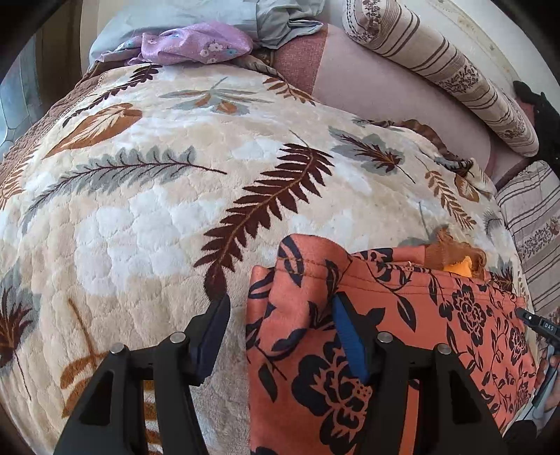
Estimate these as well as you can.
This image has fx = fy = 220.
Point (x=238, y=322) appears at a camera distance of 13 cm.
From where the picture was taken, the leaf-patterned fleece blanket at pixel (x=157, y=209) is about 15 cm away.
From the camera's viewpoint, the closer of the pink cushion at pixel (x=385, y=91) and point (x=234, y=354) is point (x=234, y=354).
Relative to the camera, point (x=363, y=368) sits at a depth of 6 cm.
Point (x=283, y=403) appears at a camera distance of 8 cm.
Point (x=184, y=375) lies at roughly 6 cm from the camera.
